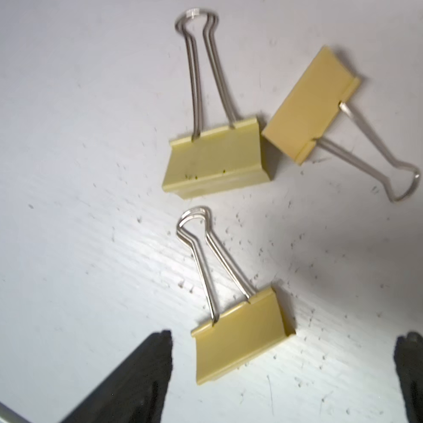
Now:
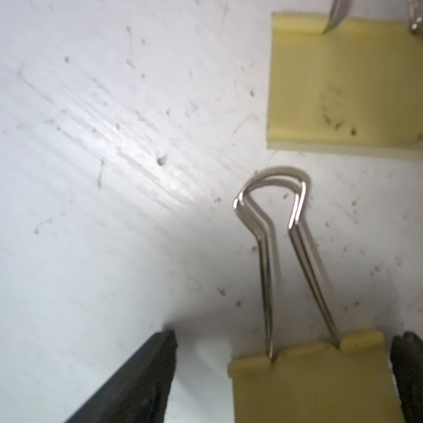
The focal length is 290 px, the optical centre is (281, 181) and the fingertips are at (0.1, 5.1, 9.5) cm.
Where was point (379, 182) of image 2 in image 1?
[246, 201]
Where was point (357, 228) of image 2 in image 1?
[243, 229]
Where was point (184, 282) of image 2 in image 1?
[160, 284]
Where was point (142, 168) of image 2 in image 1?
[131, 226]
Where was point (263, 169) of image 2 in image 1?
[186, 210]
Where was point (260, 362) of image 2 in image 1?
[208, 325]
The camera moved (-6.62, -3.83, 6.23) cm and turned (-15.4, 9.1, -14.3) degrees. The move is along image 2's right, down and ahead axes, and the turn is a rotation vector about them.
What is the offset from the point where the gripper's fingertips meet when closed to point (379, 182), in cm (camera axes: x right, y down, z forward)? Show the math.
Same point in image 1: (246, 201)
Lens distortion: small
Without the rotation = (246, 201) rotated by (15.4, -9.1, 14.3) degrees = (203, 106)
Disparity in x = 203 - 379 = -176 px
Pixels from centre = 203 - 281 = -78 px
Depth = (focal length × move right - pixels from centre × move ahead) / disparity = (290 × (-6.62) - (-78) × 6.23) / (-176) = (-1919.8 - (-485.94)) / (-176) = -1433.86 / (-176) = 8.1 cm
Right of the camera = (x - centre x) × depth / focal length = (379 - 281) × 8.1 / 290 = 2.7 cm
Down from the camera = (y - centre y) × depth / focal length = (182 - 181) × 8.1 / 290 = 0.0 cm
From the fingertips = (right, down, depth) - fingertips = (2.7, 0.0, 8.1) - (0.1, 5.1, 9.5) = (2.6, -5.1, -1.4) cm
Would the fingertips close on that exact spot? no
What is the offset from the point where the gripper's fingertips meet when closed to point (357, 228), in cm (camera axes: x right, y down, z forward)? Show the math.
Same point in image 1: (243, 229)
Lens distortion: small
Without the rotation = (243, 229) rotated by (15.4, -9.1, 14.3) degrees = (194, 134)
Disparity in x = 194 - 357 = -163 px
Pixels from centre = 194 - 281 = -87 px
Depth = (focal length × move right - pixels from centre × move ahead) / disparity = (290 × (-6.62) - (-87) × 6.23) / (-163) = (-1919.8 - (-542.01)) / (-163) = -1377.79 / (-163) = 8.5 cm
Right of the camera = (x - centre x) × depth / focal length = (357 - 281) × 8.5 / 290 = 2.2 cm
Down from the camera = (y - centre y) × depth / focal length = (228 - 181) × 8.5 / 290 = 1.4 cm
From the fingertips = (right, down, depth) - fingertips = (2.2, 1.4, 8.5) - (0.1, 5.1, 9.5) = (2.1, -3.7, -1.0) cm
Would the fingertips close on that exact spot? no
